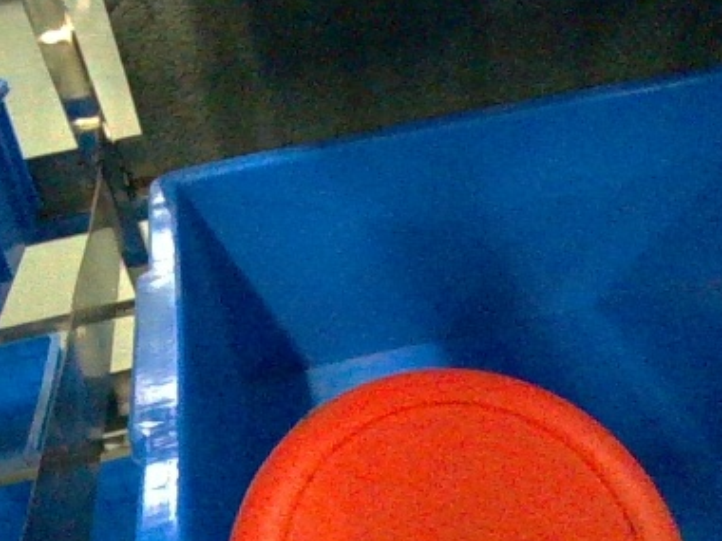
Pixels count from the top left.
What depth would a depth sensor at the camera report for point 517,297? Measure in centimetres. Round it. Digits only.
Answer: 56
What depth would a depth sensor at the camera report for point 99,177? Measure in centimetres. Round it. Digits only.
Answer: 94
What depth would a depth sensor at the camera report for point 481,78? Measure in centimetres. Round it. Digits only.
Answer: 49
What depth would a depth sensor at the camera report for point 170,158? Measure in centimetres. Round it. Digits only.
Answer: 48
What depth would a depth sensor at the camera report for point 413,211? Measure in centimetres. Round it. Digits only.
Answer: 50
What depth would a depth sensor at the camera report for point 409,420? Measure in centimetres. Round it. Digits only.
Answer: 7
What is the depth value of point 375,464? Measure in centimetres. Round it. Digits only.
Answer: 7
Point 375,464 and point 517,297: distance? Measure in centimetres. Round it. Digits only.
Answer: 50
